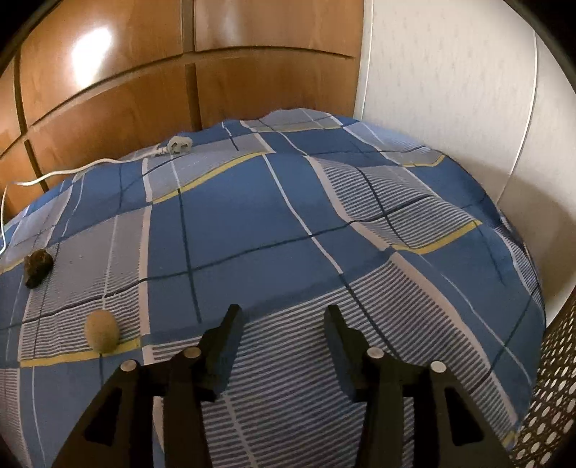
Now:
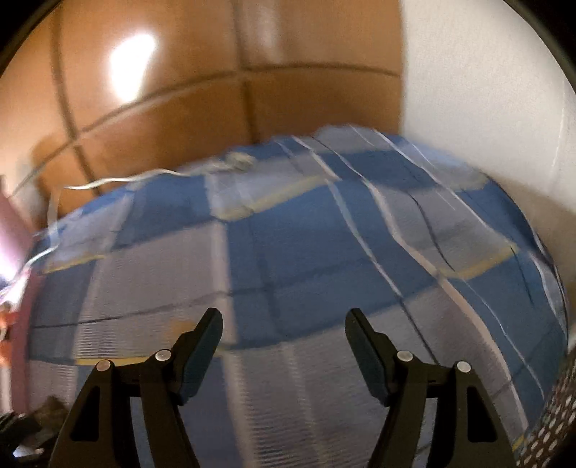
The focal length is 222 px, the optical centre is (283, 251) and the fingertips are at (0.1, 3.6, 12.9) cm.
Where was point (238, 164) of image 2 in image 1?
[176, 146]
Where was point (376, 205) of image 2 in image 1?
[317, 180]
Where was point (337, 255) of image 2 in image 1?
[271, 233]
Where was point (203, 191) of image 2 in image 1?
[140, 177]
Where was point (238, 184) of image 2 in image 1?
[172, 165]
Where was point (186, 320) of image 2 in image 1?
[107, 311]
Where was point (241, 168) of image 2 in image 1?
[178, 151]
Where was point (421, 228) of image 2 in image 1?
[369, 203]
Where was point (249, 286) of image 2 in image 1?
[171, 270]
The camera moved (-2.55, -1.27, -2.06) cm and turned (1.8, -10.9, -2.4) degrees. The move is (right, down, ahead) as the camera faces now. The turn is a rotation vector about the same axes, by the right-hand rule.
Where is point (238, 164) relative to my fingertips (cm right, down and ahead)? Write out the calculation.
In image 1: (176, 146)
Lens distortion: too large to triangulate
Estimated depth: about 31.4 cm
Right of the camera: about -6.8 cm
Down from the camera: about -13.2 cm
Offset = (right, down, depth) - fingertips = (-6.8, -13.2, 31.4) - (0.1, 3.6, 12.9) = (-6.9, -16.8, 18.5) cm
Is that point where the fingertips would close? no
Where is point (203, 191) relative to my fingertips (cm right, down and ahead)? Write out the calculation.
In image 1: (140, 177)
Lens distortion: too large to triangulate
Estimated depth: about 27.2 cm
Right of the camera: about -10.5 cm
Down from the camera: about -7.9 cm
Offset = (right, down, depth) - fingertips = (-10.5, -7.9, 27.2) - (0.1, 3.6, 12.9) = (-10.6, -11.5, 14.3) cm
Is that point where the fingertips would close? no
